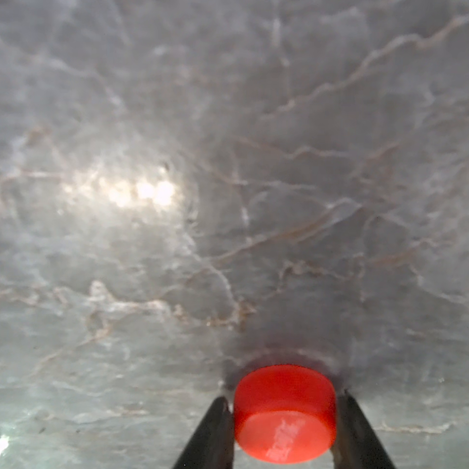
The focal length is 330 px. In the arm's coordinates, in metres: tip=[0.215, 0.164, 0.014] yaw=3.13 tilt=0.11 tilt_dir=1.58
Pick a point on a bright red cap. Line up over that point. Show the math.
Bright red cap: at (286, 397)
Where the gripper would land: (283, 419)
Gap right in the picture ≈ 0.001 m
Gap up in the picture ≈ 0.016 m
Picture right, in the arm's axes = (cos(yaw), sin(yaw)) = (cos(3.13), sin(3.13)) = (-1.000, 0.012)
Picture up, in the arm's axes = (-sin(yaw), cos(yaw)) = (-0.012, -1.000)
Move = gap right × picture right + gap up × picture up = 0.001 × (-1.000, 0.012) + 0.016 × (-0.012, -1.000) = (-0.001, -0.016) m
Target = tip + move = (0.215, 0.164) + (-0.001, -0.016) = (0.214, 0.148) m
Length of the move = √((-0.001)² + (-0.016)²) = 0.016 m
Lined up already (within 0.02 m)? 0.016 < 0.02, so yes
